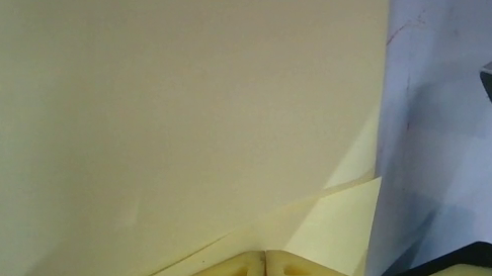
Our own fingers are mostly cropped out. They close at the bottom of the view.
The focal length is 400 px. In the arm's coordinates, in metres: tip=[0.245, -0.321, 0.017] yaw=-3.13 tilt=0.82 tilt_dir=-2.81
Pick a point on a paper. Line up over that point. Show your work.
Paper: pixel (159, 52)
Spot straight below the gripper: (256, 266)
Offset right in the image ≈ -0.022 m
Offset up in the image ≈ 0.051 m
Image right, in the arm's axes = (cos(yaw), sin(yaw)) = (cos(-3.13), sin(-3.13)) = (-1.000, -0.012)
Image up, in the arm's axes = (-sin(yaw), cos(yaw)) = (0.012, -1.000)
Move = offset right * image right + offset up * image up = -0.022 * (-1.000, -0.012) + 0.051 * (0.012, -1.000) = (0.023, -0.051) m
Target = tip + move = (0.245, -0.321) + (0.023, -0.051) = (0.268, -0.372) m
Length of the move = sqrt(0.023^2 + (-0.051)^2) = 0.056 m
Already lined up (within 0.02 m)? 0.056 >= 0.02, so no
